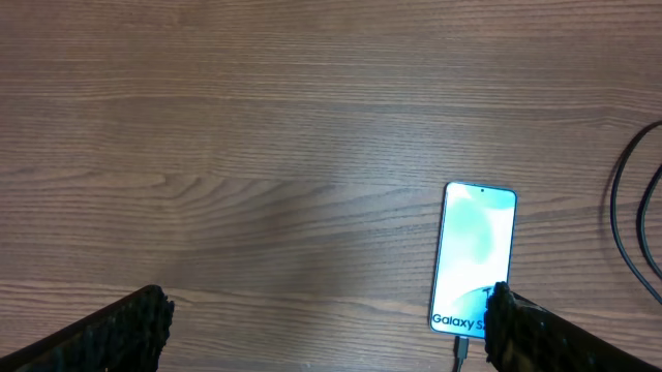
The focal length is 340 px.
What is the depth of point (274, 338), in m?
0.35
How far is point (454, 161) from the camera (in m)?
0.37
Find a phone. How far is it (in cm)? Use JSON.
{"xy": [479, 206], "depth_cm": 35.5}
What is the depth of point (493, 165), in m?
0.37
